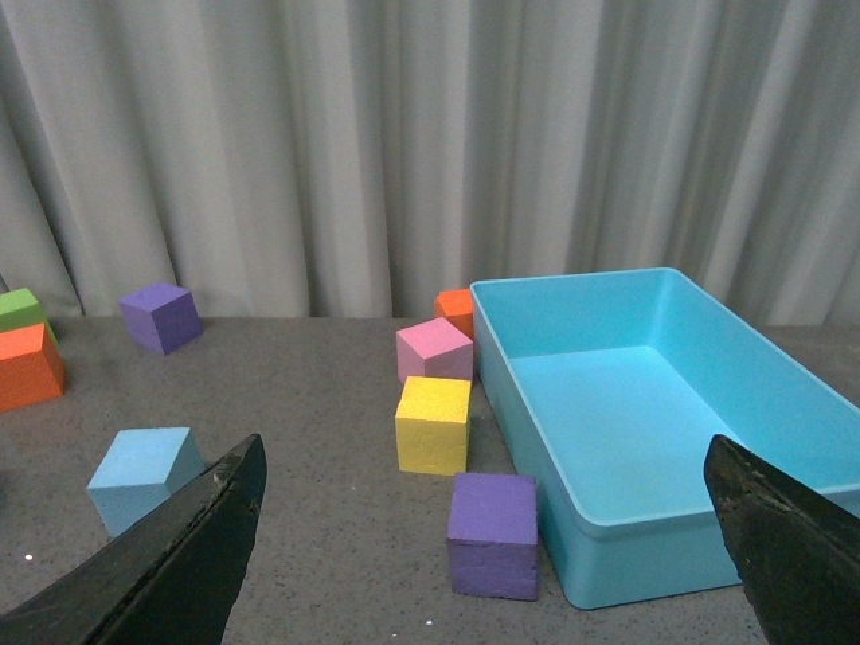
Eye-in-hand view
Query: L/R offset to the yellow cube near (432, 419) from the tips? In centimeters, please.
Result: left 0.8 centimeters
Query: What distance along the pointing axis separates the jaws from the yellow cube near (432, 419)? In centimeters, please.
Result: 25.5 centimeters
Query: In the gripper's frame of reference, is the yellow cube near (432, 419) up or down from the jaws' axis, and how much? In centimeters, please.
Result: down 20.4 centimeters
